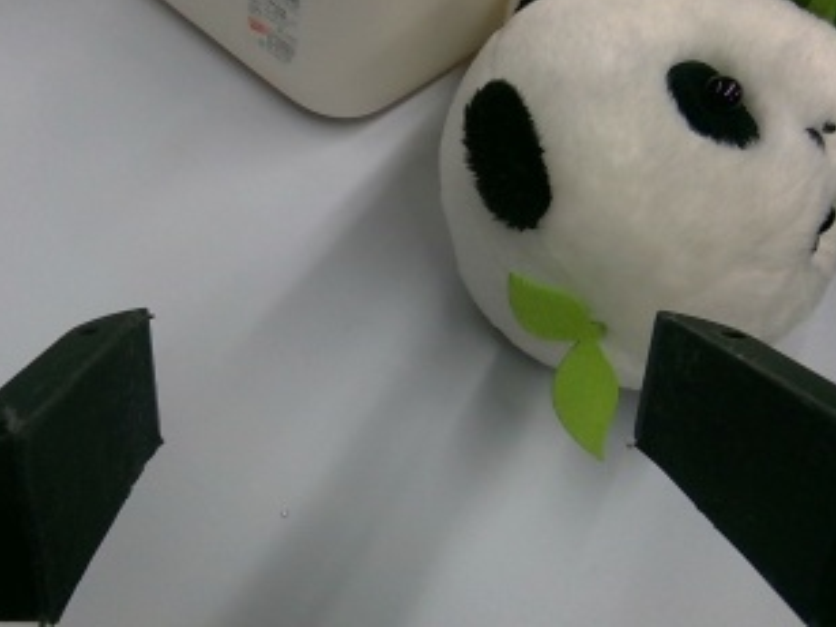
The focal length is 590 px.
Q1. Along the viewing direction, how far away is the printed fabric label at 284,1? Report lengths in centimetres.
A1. 22.0 centimetres

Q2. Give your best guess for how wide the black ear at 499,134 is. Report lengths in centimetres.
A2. 1.9 centimetres

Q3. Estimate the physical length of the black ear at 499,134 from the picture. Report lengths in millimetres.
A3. 41 millimetres

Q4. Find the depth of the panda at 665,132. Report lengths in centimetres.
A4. 14.9 centimetres

